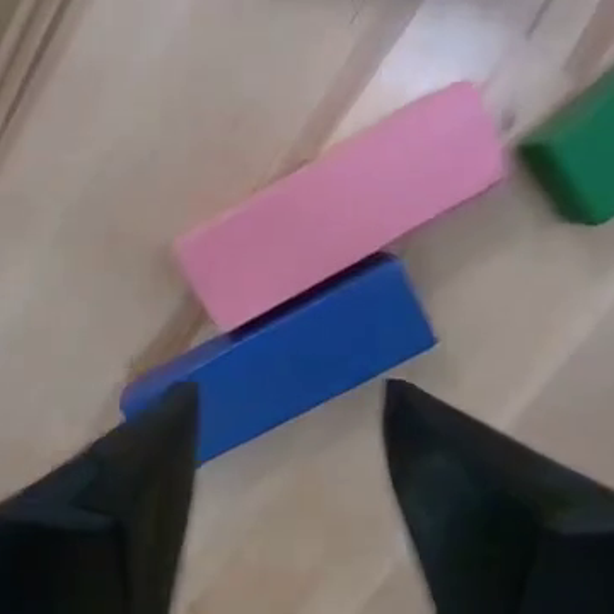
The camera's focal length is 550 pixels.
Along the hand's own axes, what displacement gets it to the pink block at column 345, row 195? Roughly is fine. The gripper should go 1cm right, 4cm up and 3cm forward.
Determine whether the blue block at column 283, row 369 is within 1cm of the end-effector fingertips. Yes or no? No.
